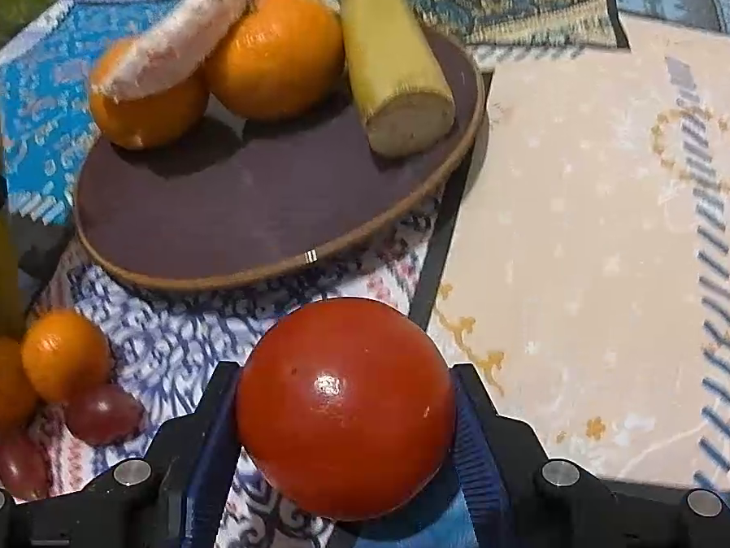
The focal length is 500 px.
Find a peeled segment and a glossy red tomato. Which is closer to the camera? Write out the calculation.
Peeled segment: at (182, 31), depth: about 17.8 cm
Glossy red tomato: at (346, 409), depth: about 8.9 cm
Comparison: 8.9 < 17.8
Closer to the camera: glossy red tomato
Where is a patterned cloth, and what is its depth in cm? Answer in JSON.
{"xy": [682, 222], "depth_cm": 15.6}
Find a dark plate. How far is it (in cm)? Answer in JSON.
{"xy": [259, 206], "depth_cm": 19.9}
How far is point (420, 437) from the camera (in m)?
0.090
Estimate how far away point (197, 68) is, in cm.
21.1
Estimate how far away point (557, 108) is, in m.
0.204
